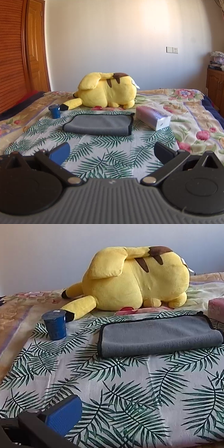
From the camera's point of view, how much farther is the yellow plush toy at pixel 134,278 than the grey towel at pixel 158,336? 21.8 cm.
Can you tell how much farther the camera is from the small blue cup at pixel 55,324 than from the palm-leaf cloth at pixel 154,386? 18.6 cm.
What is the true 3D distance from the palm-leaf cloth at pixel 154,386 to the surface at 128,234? 150.5 cm.
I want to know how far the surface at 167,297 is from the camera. 77.4 cm.
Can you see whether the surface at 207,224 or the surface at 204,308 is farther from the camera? The surface at 207,224.
